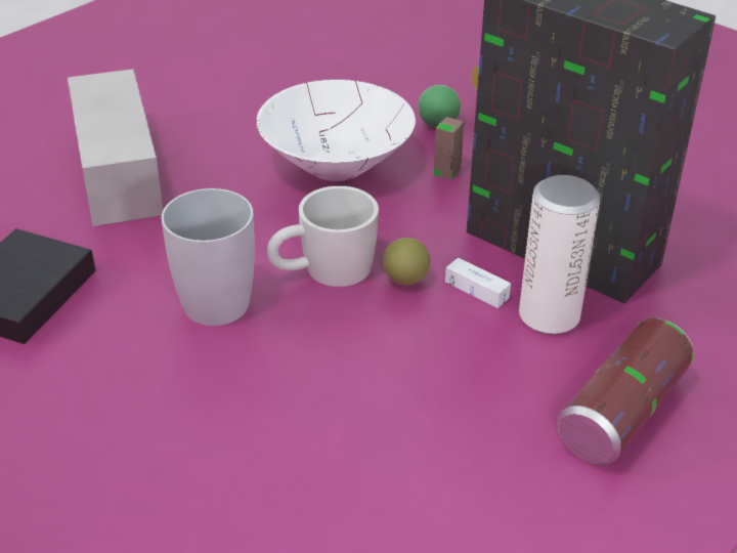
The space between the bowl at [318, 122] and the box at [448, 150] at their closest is 22 millimeters.
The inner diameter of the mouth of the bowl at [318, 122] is 154 millimeters.
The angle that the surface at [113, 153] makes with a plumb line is 90°.
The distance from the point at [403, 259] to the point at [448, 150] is 186 millimeters.
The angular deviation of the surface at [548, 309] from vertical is 0°.
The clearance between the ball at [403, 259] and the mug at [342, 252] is 10 millimeters.
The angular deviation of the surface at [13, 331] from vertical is 0°.
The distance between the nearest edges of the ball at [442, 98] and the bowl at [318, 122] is 43 millimeters.
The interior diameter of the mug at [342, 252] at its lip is 63 millimeters.
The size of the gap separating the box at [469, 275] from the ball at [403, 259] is 14 millimeters.
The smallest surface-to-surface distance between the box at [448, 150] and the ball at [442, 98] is 55 millimeters.
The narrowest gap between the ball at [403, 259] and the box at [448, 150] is 148 millimeters.
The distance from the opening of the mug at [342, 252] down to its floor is 61 millimeters.
